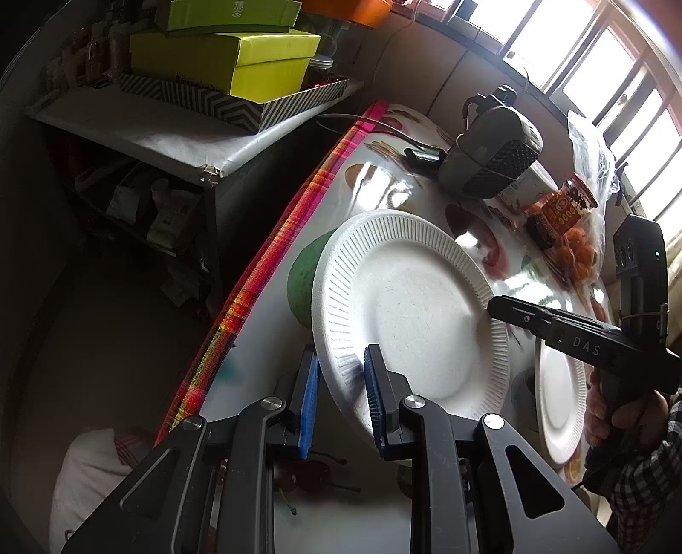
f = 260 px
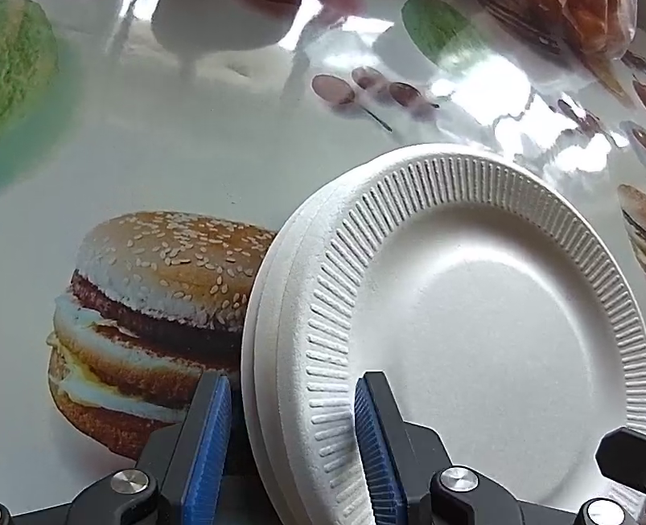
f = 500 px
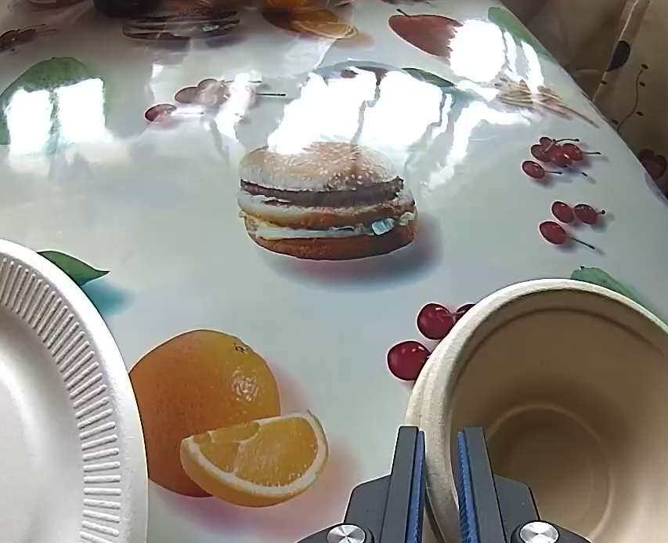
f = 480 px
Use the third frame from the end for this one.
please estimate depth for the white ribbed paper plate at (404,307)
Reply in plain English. The distance from the camera to the white ribbed paper plate at (404,307) is 16.7 cm.
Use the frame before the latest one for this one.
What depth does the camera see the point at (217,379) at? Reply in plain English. The range from the camera to the point at (217,379) is 11.5 cm.
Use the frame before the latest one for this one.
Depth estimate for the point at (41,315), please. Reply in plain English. The photo places the point at (41,315) at a depth of 12.6 cm.
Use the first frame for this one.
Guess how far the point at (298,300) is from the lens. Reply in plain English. The depth at the point at (298,300) is 15.3 cm.
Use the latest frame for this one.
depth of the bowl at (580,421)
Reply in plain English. The camera is separated from the bowl at (580,421) by 17.2 cm.
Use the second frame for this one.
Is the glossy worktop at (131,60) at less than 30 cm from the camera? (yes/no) Yes
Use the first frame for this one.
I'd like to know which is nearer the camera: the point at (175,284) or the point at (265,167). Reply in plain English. Measured from the camera, the closer of the point at (175,284) and the point at (265,167) is the point at (265,167).
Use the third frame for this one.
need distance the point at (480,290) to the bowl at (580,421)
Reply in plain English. Measured point to point, the point at (480,290) and the bowl at (580,421) are 8.7 cm apart.
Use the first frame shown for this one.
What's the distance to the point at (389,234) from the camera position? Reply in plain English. The distance from the camera to the point at (389,234) is 17.9 cm.
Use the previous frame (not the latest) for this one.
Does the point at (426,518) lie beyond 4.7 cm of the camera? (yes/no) Yes
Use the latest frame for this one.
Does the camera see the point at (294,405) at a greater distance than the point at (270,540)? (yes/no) Yes
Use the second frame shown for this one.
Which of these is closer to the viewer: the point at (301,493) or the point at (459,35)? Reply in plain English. When the point at (301,493) and the point at (459,35) are compared by distance to the camera, the closer is the point at (301,493).
